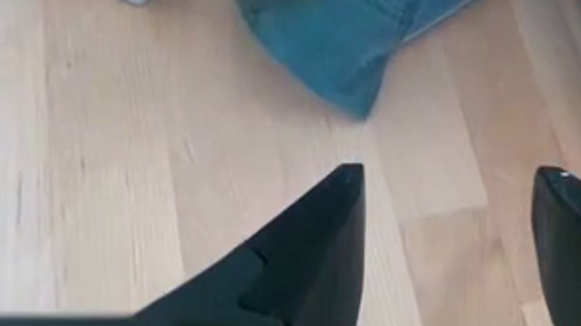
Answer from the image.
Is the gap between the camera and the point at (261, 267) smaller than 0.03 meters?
No.
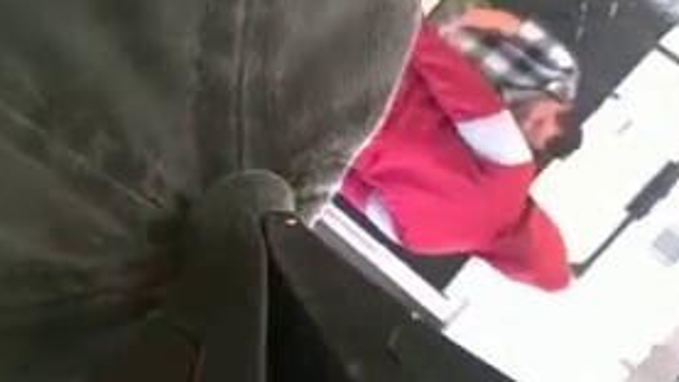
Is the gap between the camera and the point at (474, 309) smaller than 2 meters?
No.
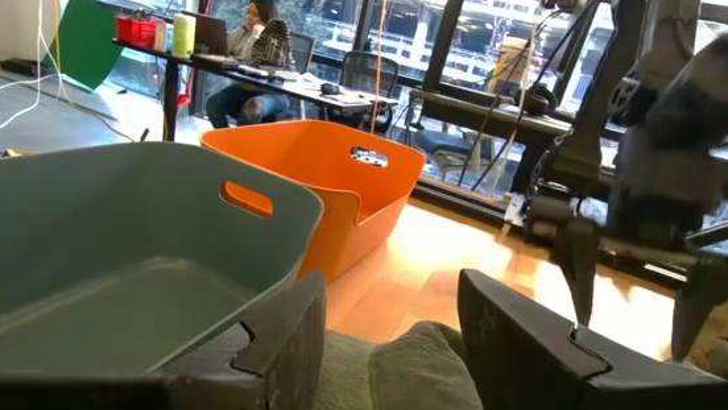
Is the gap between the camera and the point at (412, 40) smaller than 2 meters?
No.
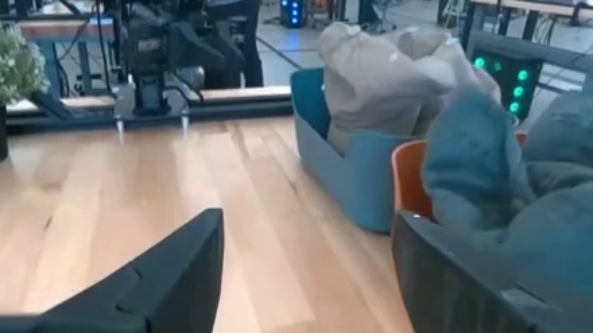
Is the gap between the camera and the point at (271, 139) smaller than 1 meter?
Yes.
